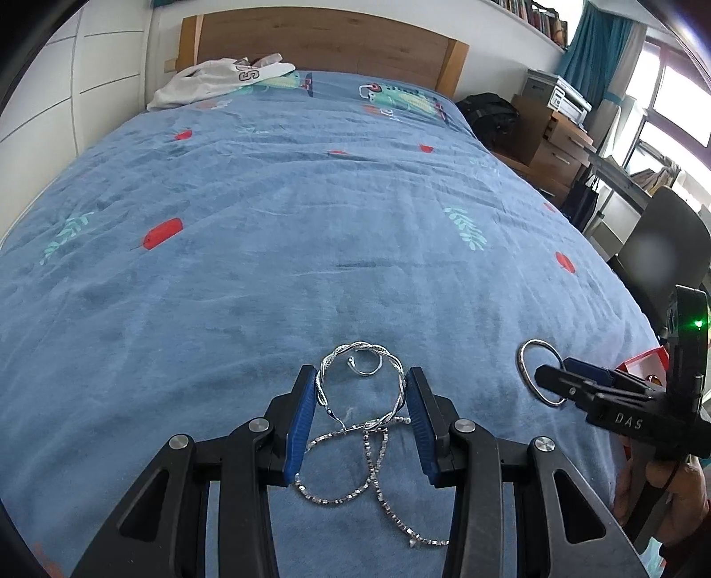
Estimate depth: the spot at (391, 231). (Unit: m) 0.277 meters.
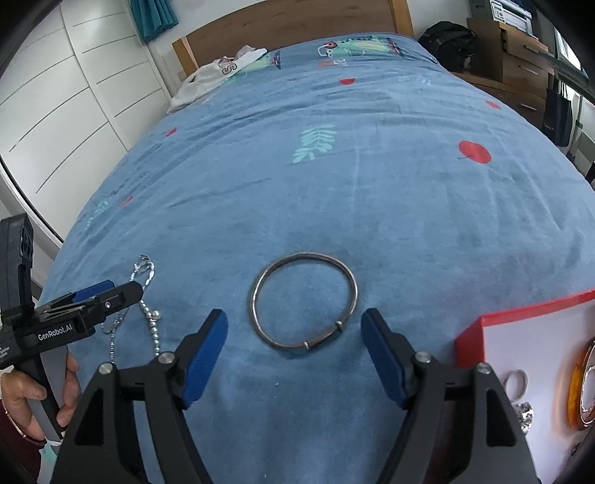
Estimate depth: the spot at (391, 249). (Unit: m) 0.148 meters.
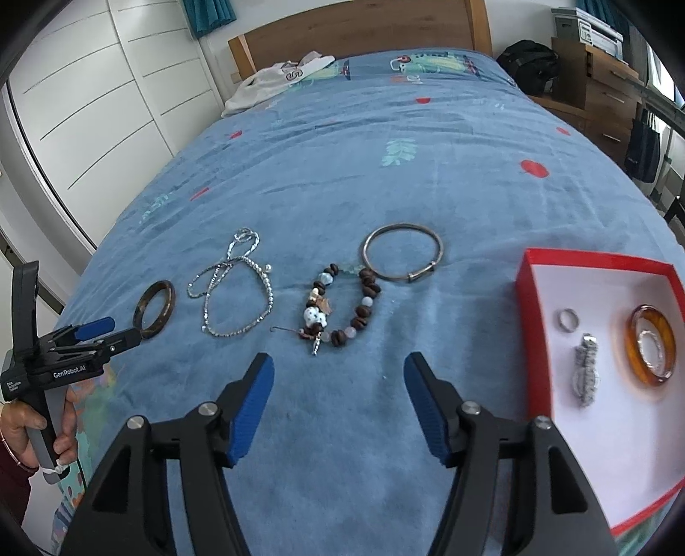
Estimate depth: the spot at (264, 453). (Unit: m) 0.143 meters.
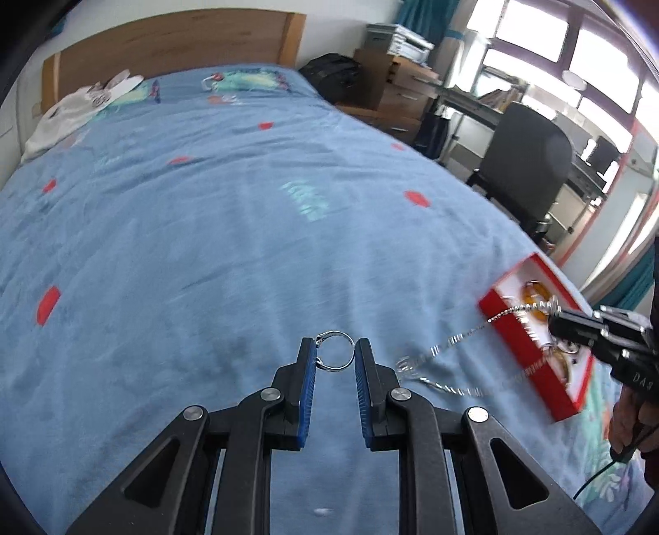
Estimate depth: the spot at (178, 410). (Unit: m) 0.132 meters.
